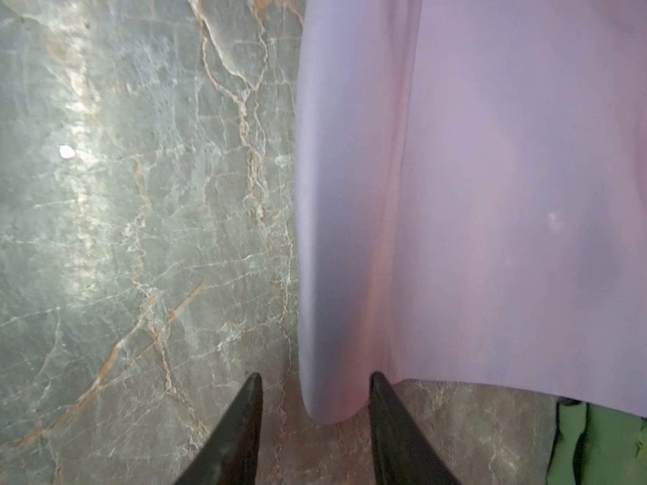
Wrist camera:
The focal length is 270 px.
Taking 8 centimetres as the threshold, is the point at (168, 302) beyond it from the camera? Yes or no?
yes
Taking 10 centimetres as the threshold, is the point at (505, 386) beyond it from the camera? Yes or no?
yes
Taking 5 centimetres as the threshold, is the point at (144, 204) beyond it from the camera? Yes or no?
yes
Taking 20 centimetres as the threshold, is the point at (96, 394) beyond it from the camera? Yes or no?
no
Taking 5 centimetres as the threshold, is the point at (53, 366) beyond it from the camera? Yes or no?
yes
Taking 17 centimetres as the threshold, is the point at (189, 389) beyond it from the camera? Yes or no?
no
